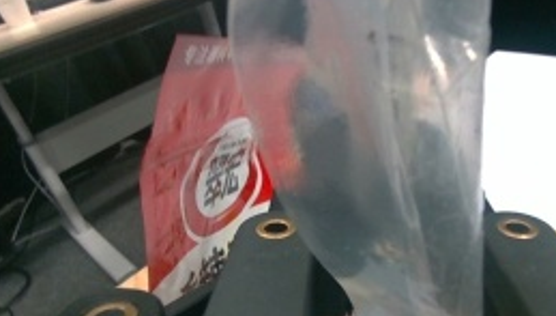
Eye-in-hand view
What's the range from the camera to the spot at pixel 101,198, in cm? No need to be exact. 184
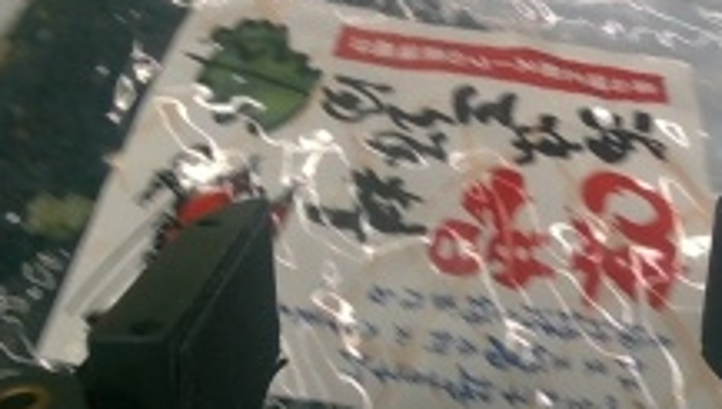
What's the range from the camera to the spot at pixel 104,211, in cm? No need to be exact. 14
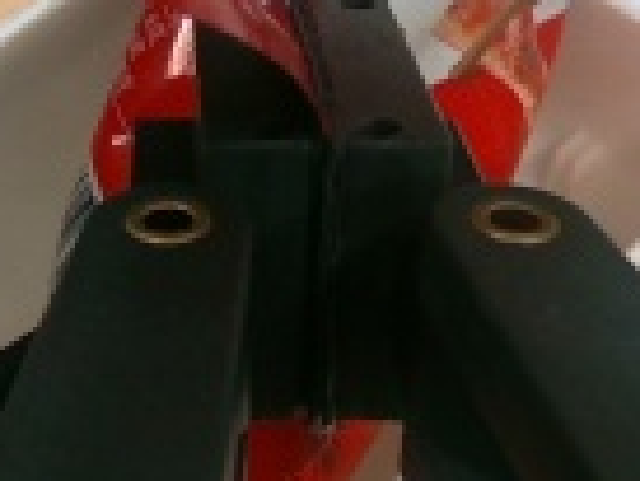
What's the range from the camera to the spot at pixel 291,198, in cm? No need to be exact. 9
